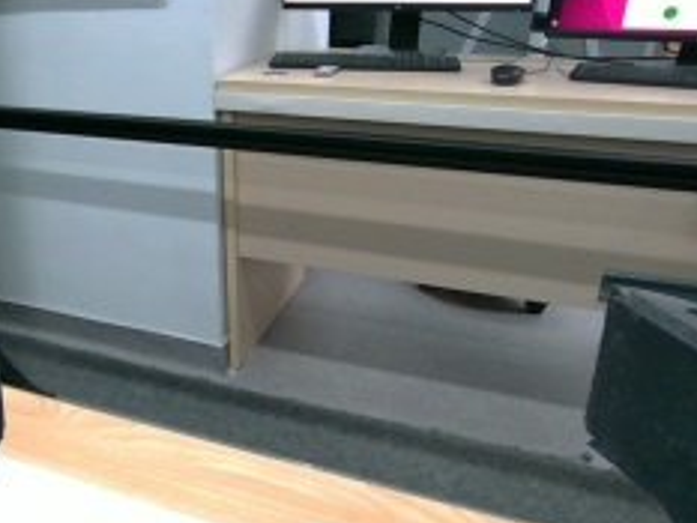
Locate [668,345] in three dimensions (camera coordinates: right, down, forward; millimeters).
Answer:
(39, 10, 87)

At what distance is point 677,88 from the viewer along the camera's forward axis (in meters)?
1.350

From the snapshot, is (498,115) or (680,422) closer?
(680,422)

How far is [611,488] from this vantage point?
1418mm

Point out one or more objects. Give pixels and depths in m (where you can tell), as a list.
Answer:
- keyboard (363, 61): 1.506 m
- wooden desk (533, 183)

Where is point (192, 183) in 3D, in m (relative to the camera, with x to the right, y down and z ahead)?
(-0.360, -0.180, 1.467)

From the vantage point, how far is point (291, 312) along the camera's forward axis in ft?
6.572

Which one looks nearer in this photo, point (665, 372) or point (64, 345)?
point (665, 372)

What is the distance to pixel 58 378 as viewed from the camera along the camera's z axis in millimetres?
1609

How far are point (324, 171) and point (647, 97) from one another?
1.991ft

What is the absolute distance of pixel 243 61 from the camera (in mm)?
1484

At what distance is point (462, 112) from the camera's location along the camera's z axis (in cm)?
122.7

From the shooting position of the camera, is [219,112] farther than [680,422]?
Yes

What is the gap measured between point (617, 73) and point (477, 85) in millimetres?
284

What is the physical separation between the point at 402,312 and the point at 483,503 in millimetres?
777

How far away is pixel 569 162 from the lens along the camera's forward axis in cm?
97.1

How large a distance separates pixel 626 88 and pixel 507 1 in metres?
0.361

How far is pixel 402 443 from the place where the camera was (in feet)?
4.882
